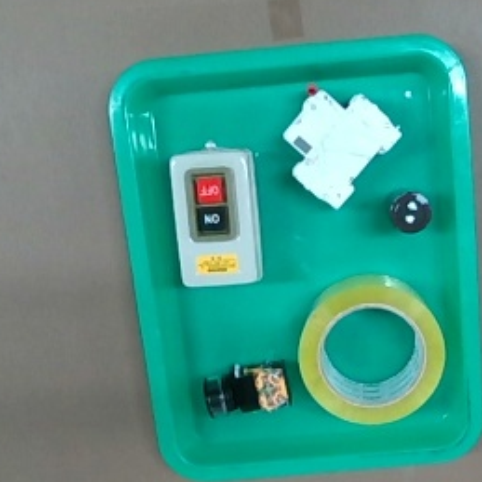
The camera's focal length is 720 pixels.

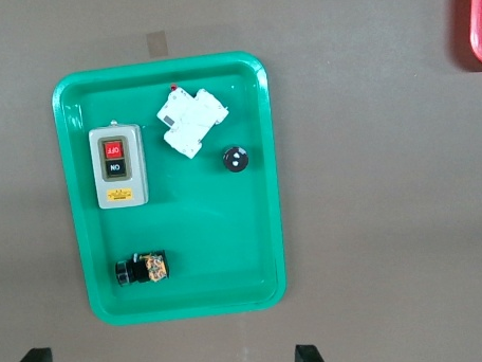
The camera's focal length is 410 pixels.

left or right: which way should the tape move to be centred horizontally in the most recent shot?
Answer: right
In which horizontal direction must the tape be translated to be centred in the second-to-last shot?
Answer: left
